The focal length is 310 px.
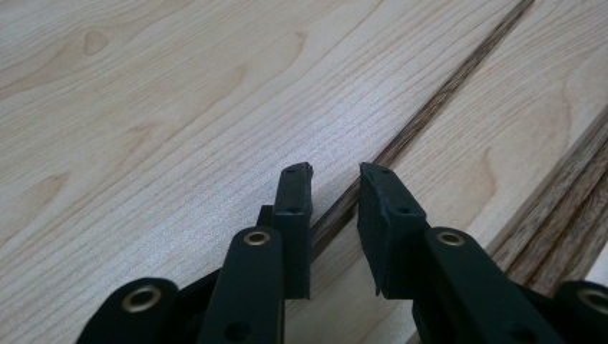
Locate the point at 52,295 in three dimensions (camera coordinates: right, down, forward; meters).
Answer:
(-0.082, 0.040, 0.101)

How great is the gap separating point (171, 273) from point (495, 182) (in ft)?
0.397

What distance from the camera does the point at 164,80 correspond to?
0.137 m

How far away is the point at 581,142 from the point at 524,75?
3.7cm

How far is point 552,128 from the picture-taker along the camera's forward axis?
0.126m

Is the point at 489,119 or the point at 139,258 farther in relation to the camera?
the point at 489,119

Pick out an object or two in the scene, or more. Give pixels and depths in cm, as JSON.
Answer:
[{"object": "single chopstick", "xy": [430, 108], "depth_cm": 13.1}, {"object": "table", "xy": [144, 108], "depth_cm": 13.1}]

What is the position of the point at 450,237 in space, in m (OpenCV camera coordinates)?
(0.032, 0.014, 0.068)

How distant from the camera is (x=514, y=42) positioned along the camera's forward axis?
146 millimetres

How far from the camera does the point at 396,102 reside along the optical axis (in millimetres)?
132

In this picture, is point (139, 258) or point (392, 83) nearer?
point (139, 258)

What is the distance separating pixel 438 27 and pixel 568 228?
10.3 cm

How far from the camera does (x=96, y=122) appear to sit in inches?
5.04

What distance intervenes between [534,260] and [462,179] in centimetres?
3.4

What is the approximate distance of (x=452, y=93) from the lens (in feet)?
0.438

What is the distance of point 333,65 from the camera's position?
0.459ft

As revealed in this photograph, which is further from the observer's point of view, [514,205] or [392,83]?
[392,83]

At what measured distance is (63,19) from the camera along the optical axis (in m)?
0.152
